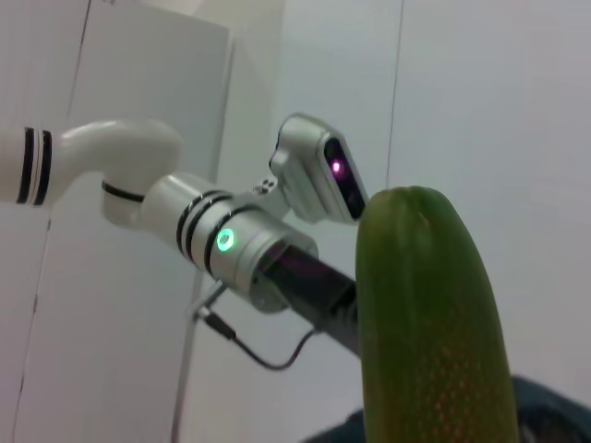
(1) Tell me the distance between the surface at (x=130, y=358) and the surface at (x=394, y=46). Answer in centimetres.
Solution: Straight line: 90.8 centimetres.
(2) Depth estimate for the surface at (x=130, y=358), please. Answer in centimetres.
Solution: Close to 125.6 centimetres.
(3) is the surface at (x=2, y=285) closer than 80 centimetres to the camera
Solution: No
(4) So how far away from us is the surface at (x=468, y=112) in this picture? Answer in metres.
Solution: That's 0.573 metres.
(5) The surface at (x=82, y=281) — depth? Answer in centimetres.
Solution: It's 123.2 centimetres away.
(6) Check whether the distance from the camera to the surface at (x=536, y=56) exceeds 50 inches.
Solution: No
